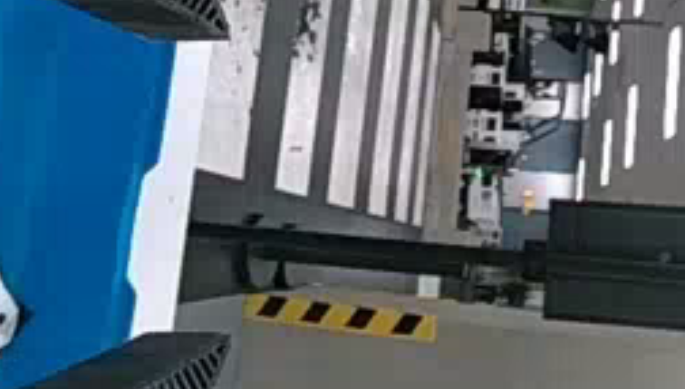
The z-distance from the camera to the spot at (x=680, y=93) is 5.675 m.
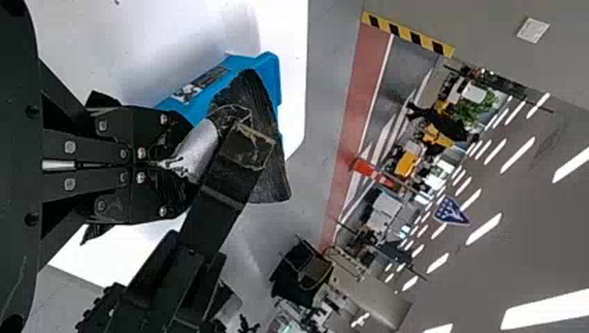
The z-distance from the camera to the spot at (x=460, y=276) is 5.095 m.
